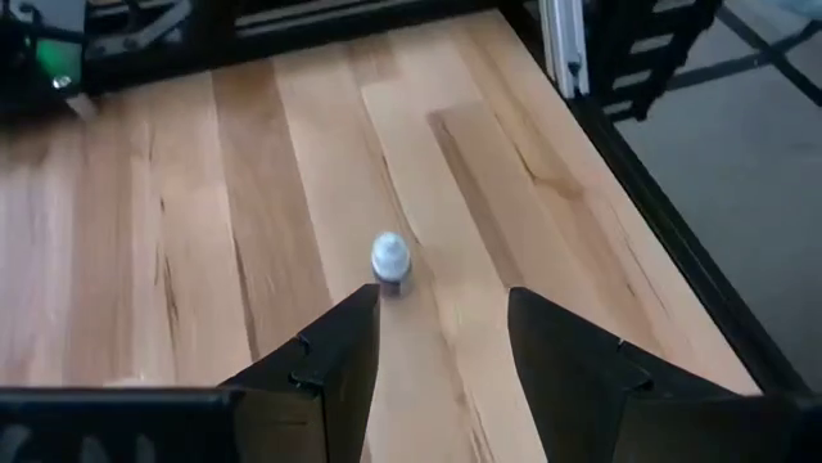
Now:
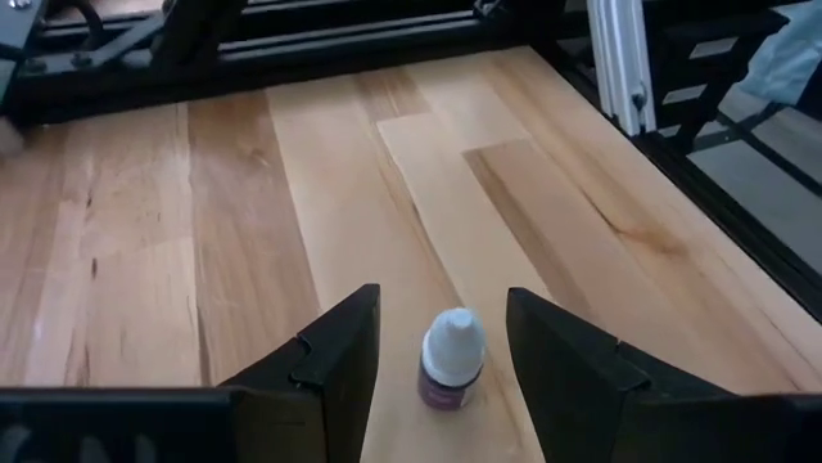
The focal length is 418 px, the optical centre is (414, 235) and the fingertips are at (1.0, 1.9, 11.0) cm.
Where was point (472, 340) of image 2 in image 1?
[399, 246]
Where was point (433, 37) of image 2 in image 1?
[412, 6]
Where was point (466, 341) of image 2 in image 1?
[396, 251]
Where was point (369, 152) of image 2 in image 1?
[353, 113]
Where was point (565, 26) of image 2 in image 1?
out of view
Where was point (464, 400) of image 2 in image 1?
[402, 290]
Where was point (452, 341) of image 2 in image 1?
[389, 249]
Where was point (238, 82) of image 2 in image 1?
[250, 53]
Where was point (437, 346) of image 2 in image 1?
[380, 253]
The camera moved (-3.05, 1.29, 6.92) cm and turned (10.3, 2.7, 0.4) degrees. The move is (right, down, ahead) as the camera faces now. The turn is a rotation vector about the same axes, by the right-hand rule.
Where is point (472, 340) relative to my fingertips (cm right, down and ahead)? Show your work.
In image 1: (399, 246)
Lens distortion: small
Without the rotation = (399, 246) rotated by (-10.3, -2.7, -0.4) degrees = (379, 323)
Disparity in x = 379 - 472 = -93 px
Pixels from centre = 379 - 414 = -35 px
Depth = (focal length * move right - pixels from centre * move ahead) / disparity = (418 * (-3.05) - (-35) * 6.92) / (-93) = (-1274.9 - (-242.2)) / (-93) = -1032.7 / (-93) = 11.1 cm
Right of the camera = (x - centre x) * depth / focal length = (472 - 414) * 11.1 / 418 = 1.5 cm
Down from the camera = (y - centre y) * depth / focal length = (340 - 235) * 11.1 / 418 = 2.8 cm
From the fingertips = (right, down, depth) - fingertips = (1.5, 2.8, 11.1) - (1.0, 1.9, 11.0) = (0.5, 0.9, 0.1) cm
If I closed now, would that point be between the fingertips? yes
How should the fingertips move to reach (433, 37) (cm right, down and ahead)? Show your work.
In image 1: (412, 6)
Lens distortion: small
Without the rotation = (412, 6) rotated by (-10.3, -2.7, -0.4) degrees = (392, 96)
Disparity in y = 96 - 37 = 59 px
Pixels from centre = 96 - 235 = -139 px
Depth = (focal length * move down - pixels from centre * move ahead) / disparity = (418 * 1.29 - (-139) * 6.92) / 59 = (539.22 - (-961.88)) / 59 = 1501.1 / 59 = 25.4 cm
Right of the camera = (x - centre x) * depth / focal length = (433 - 414) * 25.4 / 418 = 1.2 cm
Down from the camera = (y - centre y) * depth / focal length = (37 - 235) * 25.4 / 418 = -12.0 cm
From the fingertips = (right, down, depth) - fingertips = (1.2, -12.0, 25.4) - (1.0, 1.9, 11.0) = (0.2, -13.9, 14.4) cm
If I closed now, would that point be between the fingertips? no
